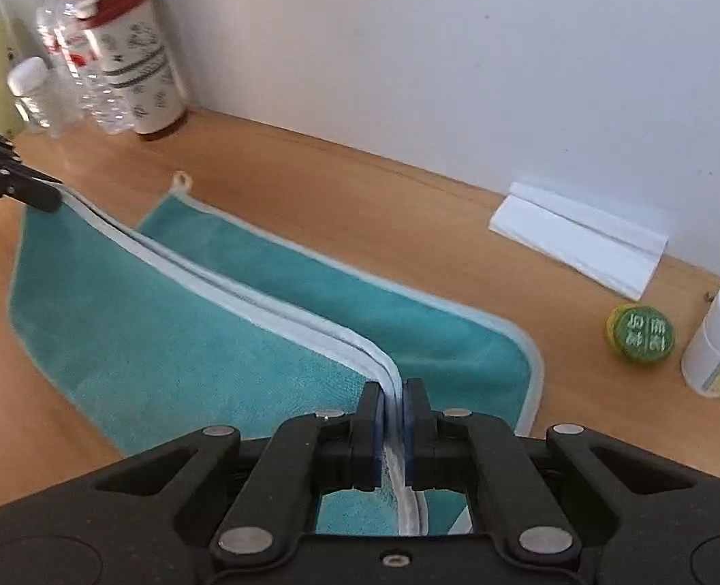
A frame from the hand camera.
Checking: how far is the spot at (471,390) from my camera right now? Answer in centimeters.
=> 29.0 centimeters, roughly.
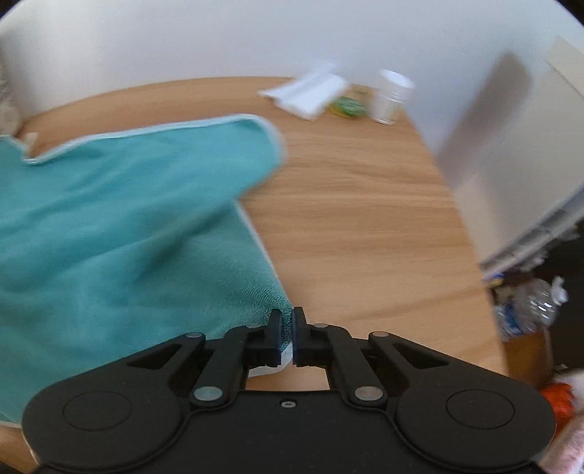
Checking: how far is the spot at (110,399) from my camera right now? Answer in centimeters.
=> 4.6 centimeters, roughly.
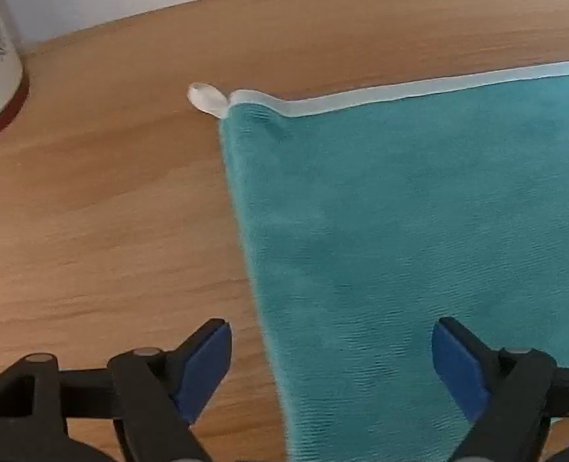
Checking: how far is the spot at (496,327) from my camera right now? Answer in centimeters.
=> 17.8 centimeters, roughly.
